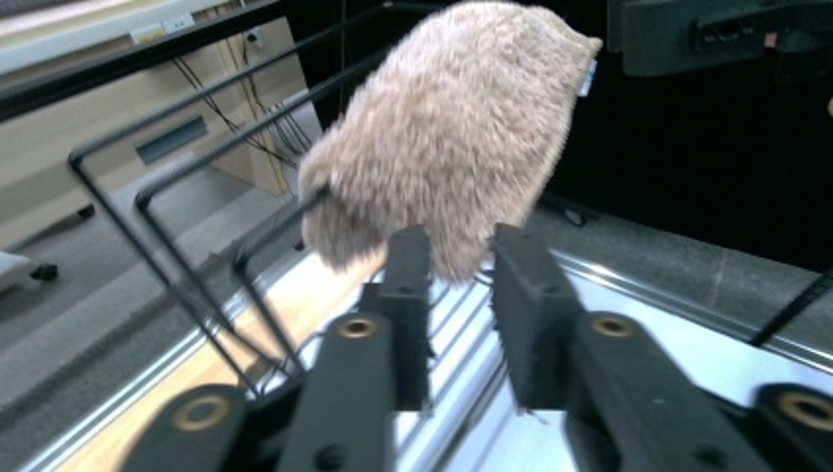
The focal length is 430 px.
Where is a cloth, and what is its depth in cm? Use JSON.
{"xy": [452, 138], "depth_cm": 12.3}
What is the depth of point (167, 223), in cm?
156.6
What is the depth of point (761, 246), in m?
1.093
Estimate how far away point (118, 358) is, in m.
1.147
